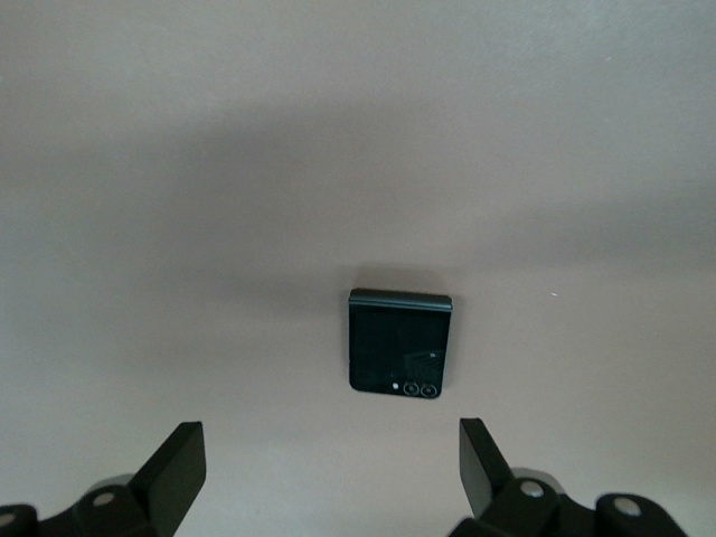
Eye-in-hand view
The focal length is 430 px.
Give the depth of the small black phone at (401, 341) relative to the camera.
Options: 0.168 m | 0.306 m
0.306 m
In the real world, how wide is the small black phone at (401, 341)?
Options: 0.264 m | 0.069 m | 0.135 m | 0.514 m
0.069 m
